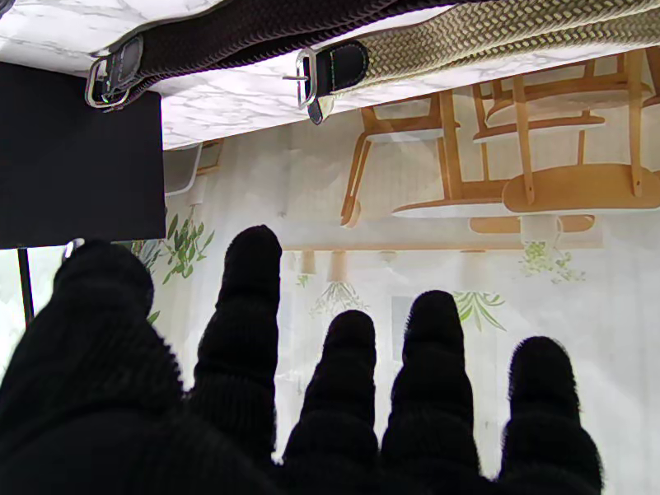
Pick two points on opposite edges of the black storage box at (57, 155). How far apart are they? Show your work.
Actual span ~ 14.2 cm
Endpoints: (53, 72), (62, 243)
Span in the image = sqrt((62 - 53)**2 + (243 - 72)**2) = 171 px
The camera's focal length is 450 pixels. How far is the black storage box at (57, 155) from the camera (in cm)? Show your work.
Distance = focal length * actual span / span in the image = 450 * 14.2 / 171 = 37.4 cm
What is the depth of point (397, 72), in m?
0.31
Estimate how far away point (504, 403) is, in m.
0.57
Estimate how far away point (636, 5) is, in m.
0.22
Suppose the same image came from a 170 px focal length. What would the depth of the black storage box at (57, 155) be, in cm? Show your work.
Distance = focal length * actual span / span in the image = 170 * 14.2 / 171 = 14.1 cm
